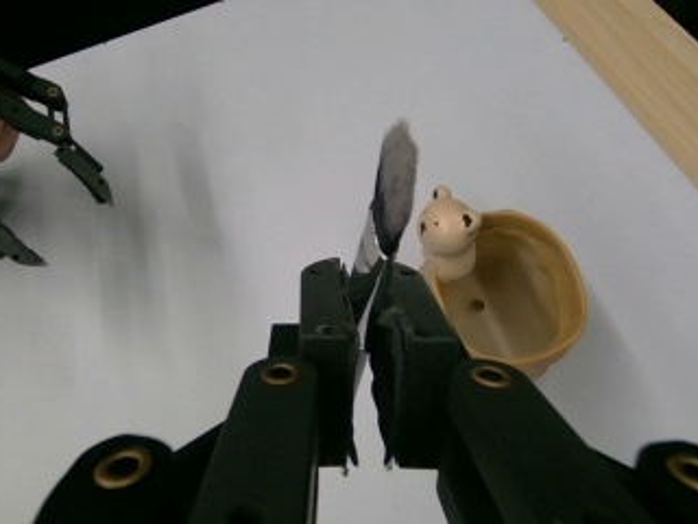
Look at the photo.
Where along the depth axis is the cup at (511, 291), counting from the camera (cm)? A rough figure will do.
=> 28
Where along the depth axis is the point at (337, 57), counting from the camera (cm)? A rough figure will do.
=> 41
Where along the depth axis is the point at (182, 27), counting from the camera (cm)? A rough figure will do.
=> 45
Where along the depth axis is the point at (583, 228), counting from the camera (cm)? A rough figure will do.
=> 32
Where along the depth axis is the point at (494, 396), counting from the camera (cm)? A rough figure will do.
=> 7
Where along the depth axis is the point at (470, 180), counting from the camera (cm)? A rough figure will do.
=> 34
